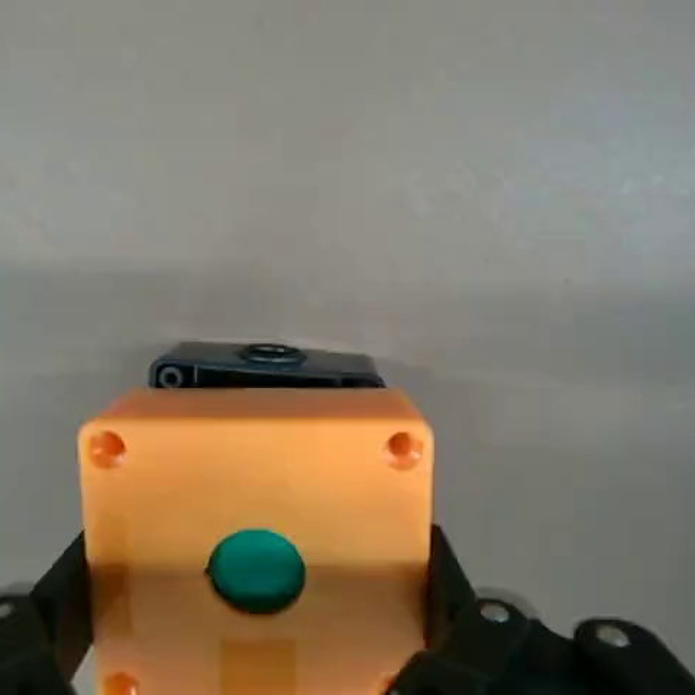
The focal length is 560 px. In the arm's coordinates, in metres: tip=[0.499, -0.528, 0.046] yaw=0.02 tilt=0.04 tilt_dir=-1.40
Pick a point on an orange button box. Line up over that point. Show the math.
Orange button box: pixel (255, 537)
Where the gripper would land: (268, 537)
Gap right in the image ≈ -0.001 m
Gap up in the image ≈ 0.015 m
Image right, in the arm's axes = (cos(yaw), sin(yaw)) = (cos(0.02), sin(0.02)) = (1.000, 0.020)
Image up, in the arm's axes = (-sin(yaw), cos(yaw)) = (-0.020, 1.000)
Move = gap right × image right + gap up × image up = -0.001 × (1.000, 0.020) + 0.015 × (-0.020, 1.000) = (-0.001, 0.015) m
Goal = tip + move = (0.499, -0.528) + (-0.001, 0.015) = (0.498, -0.513) m
Length of the move = √((-0.001)² + 0.015²) = 0.015 m
Lined up to begin with (within 0.02 m)? 0.015 < 0.02, so yes
